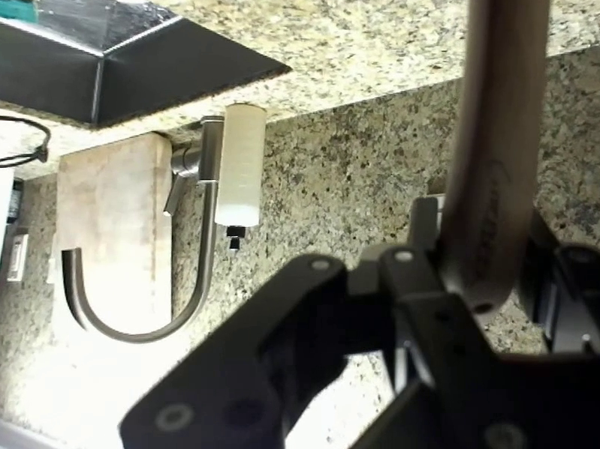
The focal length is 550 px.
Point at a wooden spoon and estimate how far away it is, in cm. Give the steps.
Pixel: (512, 44)
Endpoints: (461, 106), (542, 114)
Span in pixels = √((542 - 461)² + (114 - 106)²) = 81 px
True span ≈ 2.0 cm
Depth = focal length · true span / span in pixels = 550 · 2.0 / 81 = 13.6 cm
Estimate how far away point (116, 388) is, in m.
1.04
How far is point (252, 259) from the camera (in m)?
0.87
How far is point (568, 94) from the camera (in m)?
0.60
